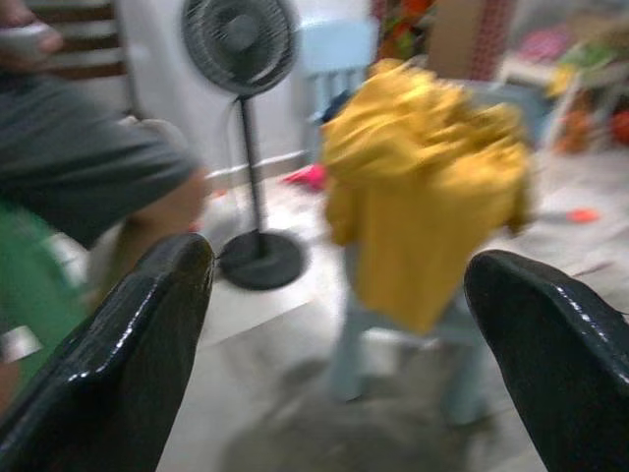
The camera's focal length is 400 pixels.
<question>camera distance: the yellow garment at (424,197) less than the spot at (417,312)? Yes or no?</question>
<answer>yes</answer>
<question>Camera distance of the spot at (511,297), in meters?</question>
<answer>0.083</answer>
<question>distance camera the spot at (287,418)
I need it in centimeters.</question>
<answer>91.1</answer>
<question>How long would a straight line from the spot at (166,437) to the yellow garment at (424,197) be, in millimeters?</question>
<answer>511</answer>
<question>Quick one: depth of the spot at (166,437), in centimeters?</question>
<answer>7.6</answer>
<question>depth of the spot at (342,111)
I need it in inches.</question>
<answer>24.0</answer>
